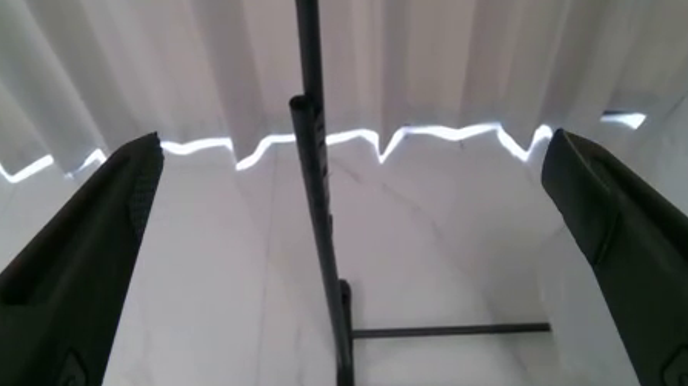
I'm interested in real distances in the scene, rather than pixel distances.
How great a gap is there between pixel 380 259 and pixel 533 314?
1.214 feet

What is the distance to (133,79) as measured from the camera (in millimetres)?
1346

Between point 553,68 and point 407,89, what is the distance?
14.79 inches

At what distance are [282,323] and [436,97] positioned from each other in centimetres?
74.5

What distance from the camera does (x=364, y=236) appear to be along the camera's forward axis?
52.25 inches

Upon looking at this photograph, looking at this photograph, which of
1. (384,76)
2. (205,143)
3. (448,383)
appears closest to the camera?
(448,383)

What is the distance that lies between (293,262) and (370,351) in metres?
0.300

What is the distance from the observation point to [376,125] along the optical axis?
1.417m

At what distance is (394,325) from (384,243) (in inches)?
8.67

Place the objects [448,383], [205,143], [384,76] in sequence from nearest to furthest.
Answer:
[448,383] → [384,76] → [205,143]

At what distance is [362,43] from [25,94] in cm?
93.2

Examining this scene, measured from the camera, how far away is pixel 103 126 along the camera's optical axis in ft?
4.644

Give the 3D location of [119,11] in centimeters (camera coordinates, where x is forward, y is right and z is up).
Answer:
(117.0, -55.7, 45.0)

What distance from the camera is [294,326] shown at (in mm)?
1181

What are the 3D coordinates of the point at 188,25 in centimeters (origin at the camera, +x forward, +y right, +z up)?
(117.9, -38.3, 41.4)

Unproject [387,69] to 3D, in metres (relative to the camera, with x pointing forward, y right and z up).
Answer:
(1.278, 0.110, 0.319)

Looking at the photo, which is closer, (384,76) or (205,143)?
(384,76)

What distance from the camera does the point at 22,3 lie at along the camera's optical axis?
1.109 metres

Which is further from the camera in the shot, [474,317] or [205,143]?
[205,143]

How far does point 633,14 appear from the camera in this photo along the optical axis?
114.6cm

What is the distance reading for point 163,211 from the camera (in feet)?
4.607

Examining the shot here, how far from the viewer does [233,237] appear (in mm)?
1345
